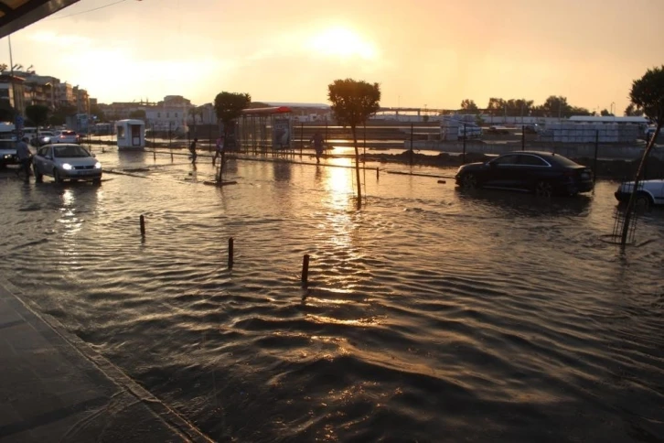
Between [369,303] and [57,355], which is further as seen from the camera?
[369,303]

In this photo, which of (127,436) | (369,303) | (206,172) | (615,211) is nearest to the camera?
(127,436)

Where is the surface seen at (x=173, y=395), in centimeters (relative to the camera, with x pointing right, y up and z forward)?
(-138, -151, 506)

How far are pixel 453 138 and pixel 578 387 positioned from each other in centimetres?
5329

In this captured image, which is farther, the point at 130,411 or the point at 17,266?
the point at 17,266

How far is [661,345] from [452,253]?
4.72m

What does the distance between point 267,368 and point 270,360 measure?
206mm

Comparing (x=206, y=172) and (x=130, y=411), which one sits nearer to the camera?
(x=130, y=411)

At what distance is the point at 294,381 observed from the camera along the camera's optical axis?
5.35 meters

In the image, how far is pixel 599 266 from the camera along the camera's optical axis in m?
9.72

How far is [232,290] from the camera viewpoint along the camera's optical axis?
8227mm

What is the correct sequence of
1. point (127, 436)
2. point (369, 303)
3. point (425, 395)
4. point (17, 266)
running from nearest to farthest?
1. point (127, 436)
2. point (425, 395)
3. point (369, 303)
4. point (17, 266)

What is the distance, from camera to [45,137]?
55312 millimetres

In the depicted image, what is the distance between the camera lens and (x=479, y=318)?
7059mm

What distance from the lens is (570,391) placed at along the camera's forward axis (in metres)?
5.17

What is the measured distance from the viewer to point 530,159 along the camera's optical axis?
19.8 metres

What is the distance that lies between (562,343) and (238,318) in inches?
146

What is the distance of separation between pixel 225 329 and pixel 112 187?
17477mm

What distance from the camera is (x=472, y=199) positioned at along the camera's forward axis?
60.8 feet

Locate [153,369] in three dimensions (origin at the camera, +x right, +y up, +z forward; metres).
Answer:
(-1.73, -1.43, 5.62)

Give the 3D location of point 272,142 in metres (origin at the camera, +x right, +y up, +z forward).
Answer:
(-4.36, 5.76, 42.38)

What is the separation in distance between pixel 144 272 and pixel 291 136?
33474 mm

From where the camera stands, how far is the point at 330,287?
8.29 meters
